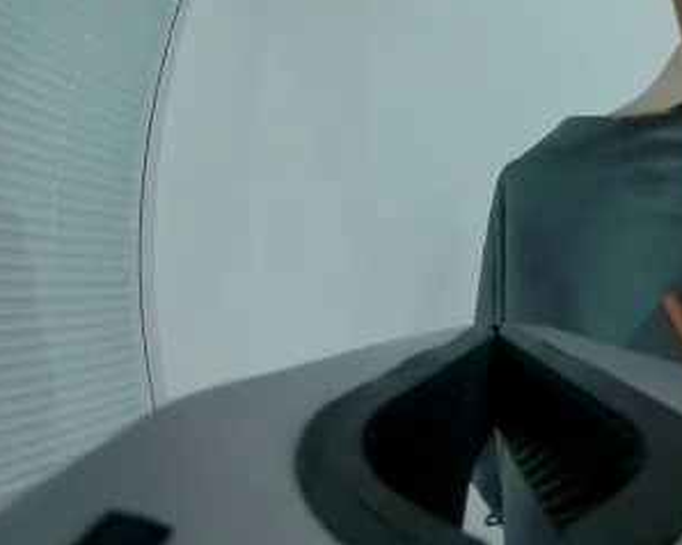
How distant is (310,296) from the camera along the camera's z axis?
2.584 ft

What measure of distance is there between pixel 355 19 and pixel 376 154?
33.9 cm

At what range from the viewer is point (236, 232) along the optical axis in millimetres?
820

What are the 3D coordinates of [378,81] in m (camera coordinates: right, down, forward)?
(0.057, -0.394, 0.661)

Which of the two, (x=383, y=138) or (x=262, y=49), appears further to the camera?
(x=262, y=49)

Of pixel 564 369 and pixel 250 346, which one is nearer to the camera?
pixel 564 369

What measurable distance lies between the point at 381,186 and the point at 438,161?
0.13 m

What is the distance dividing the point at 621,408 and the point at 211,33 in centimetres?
87.1

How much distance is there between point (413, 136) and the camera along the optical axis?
63.8 cm

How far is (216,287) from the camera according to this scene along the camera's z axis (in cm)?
78.2

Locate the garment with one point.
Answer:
(614,253)

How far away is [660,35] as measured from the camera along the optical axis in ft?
1.17

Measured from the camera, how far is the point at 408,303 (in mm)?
682

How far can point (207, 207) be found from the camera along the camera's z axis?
744mm

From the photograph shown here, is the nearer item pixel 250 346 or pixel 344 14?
pixel 344 14

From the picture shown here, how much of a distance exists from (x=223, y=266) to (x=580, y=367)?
78.2 centimetres

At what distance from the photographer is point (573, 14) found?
17.28 inches

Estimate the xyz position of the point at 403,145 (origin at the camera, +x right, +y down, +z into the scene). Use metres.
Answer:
(0.114, -0.246, 0.649)
